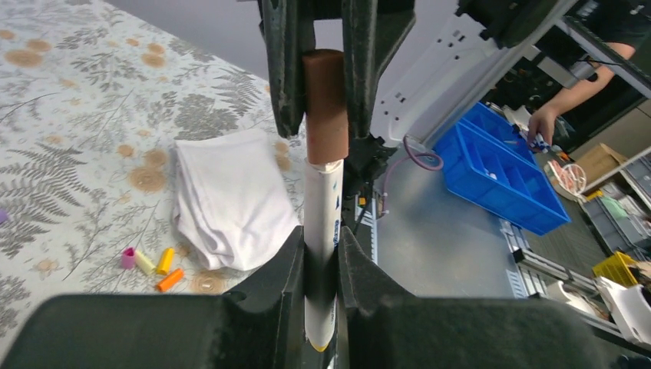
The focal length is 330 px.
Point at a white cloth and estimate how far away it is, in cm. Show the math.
Position in the image: (236, 219)
Endpoints: (174, 211), (286, 193)
Span in pixels = sqrt((286 - 174)^2 + (211 - 193)^2) = 113 px
Real span: about 16.0 cm
Depth = focal length * real span / span in pixels = 330 * 16.0 / 113 = 46.7 cm
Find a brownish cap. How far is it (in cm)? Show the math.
Position in the image: (326, 124)
Endpoints: (323, 50), (329, 162)
Span in pixels = sqrt((329 - 323)^2 + (162 - 50)^2) = 112 px
Real span: about 3.3 cm
Depth = focal length * real span / span in pixels = 330 * 3.3 / 112 = 9.7 cm
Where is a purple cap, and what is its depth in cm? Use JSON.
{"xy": [130, 253], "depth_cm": 35.8}
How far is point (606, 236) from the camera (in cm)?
327.1
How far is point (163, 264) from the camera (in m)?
0.383
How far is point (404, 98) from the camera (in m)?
0.471
